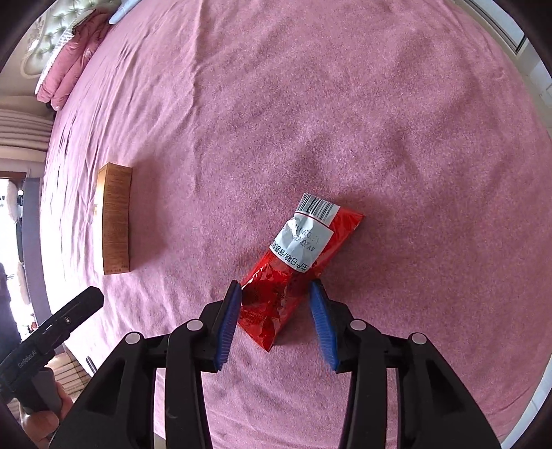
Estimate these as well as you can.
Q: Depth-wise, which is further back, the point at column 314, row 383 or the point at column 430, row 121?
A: the point at column 314, row 383
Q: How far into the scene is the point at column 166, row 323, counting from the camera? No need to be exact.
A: about 7 in
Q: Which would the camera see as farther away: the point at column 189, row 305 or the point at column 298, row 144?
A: the point at column 189, row 305
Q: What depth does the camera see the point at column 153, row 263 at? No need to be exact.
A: about 7 in
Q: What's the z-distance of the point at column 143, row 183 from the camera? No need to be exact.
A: about 8 in
